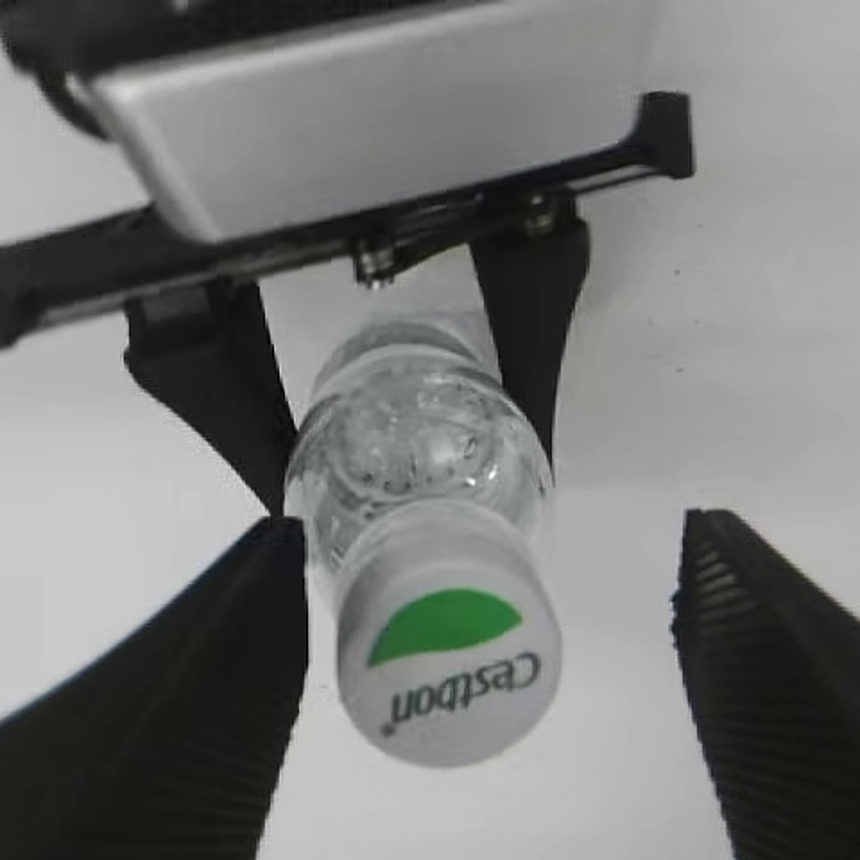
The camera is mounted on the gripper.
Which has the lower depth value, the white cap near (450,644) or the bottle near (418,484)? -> The white cap.
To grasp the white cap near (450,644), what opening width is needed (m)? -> 0.030 m.
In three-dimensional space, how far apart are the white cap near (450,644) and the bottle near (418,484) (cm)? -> 4.5 cm.
